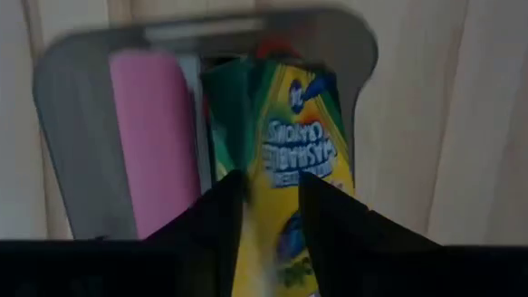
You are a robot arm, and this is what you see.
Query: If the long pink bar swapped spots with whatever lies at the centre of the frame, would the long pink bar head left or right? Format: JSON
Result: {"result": "right"}
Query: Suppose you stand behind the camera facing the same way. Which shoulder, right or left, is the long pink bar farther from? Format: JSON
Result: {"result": "right"}
